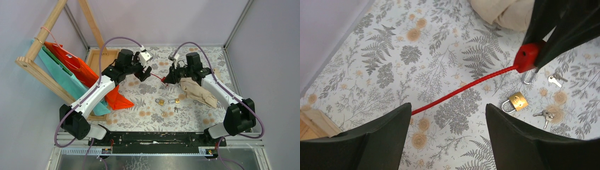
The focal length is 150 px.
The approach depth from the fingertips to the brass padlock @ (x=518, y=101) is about 0.12 m.
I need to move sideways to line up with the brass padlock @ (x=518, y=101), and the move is 0.16 m to the right.
